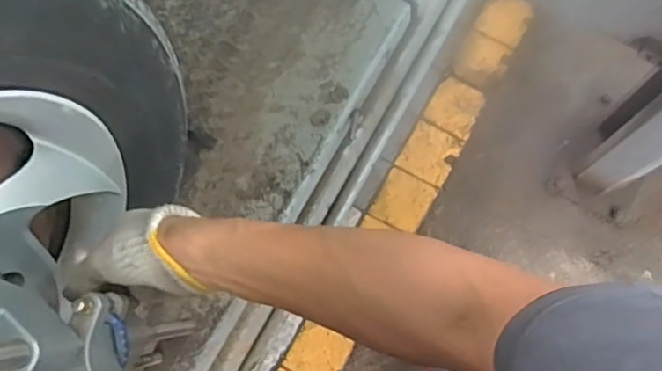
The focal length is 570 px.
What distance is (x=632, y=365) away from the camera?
242 millimetres

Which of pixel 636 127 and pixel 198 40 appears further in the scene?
pixel 636 127

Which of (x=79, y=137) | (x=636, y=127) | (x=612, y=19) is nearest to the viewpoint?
(x=79, y=137)

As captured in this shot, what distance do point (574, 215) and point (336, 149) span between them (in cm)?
90.5

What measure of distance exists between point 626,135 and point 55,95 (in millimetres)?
1145

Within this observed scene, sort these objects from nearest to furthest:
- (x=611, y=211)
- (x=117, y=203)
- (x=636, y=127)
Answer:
(x=117, y=203) → (x=636, y=127) → (x=611, y=211)

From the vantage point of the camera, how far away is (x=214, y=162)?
83.4 centimetres

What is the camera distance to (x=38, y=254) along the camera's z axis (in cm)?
57.3

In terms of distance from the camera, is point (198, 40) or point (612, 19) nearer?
point (198, 40)

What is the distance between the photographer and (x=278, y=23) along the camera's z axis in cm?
86.9

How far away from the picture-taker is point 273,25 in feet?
2.85

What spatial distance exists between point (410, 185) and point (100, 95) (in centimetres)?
110.5

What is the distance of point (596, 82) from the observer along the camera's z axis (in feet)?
5.09

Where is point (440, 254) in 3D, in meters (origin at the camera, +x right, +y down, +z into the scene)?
(0.074, 0.046, 0.372)

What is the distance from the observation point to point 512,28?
163.4cm

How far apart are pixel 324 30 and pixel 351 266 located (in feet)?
1.78

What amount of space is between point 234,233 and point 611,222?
1.30 metres

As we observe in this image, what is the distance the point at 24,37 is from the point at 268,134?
0.44m

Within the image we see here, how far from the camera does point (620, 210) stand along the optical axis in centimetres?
147.3

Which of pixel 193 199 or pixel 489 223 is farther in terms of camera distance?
pixel 489 223

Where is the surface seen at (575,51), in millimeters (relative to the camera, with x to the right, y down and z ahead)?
(673, -369, 1527)

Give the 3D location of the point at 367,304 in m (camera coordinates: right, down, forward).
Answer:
(0.026, 0.083, 0.392)

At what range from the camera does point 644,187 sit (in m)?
1.48
